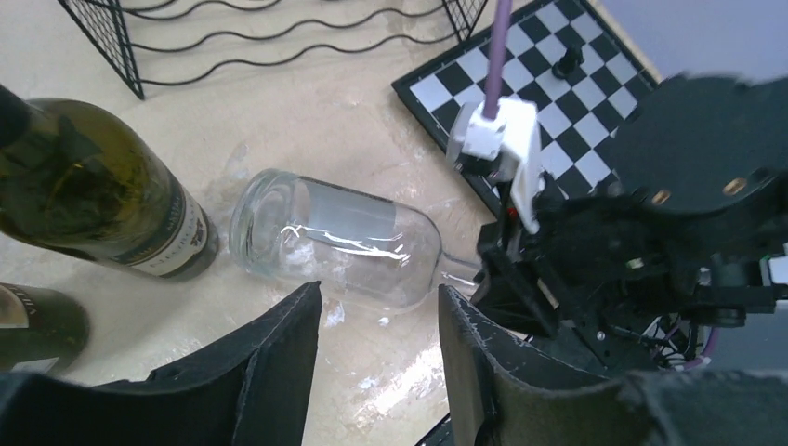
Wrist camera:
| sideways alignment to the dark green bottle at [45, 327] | Left 24.0 cm |
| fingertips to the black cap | 14.8 cm |
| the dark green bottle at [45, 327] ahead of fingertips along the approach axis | 5.1 cm |
